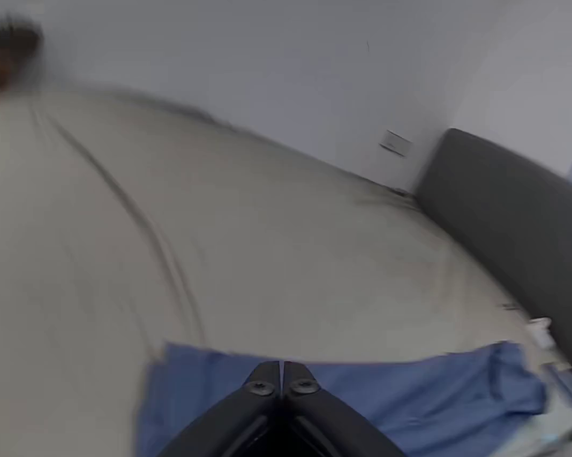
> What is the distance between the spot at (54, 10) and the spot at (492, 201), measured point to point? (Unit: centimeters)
approx. 227.9 cm
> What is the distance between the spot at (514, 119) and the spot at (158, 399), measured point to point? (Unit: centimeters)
approx. 168.6 cm
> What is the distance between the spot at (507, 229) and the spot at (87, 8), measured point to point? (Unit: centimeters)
approx. 214.0 cm
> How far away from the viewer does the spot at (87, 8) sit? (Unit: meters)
approx. 1.003 m
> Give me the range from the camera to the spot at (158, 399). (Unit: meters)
approx. 0.220 m
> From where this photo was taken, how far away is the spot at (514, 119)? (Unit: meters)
approx. 1.157 m
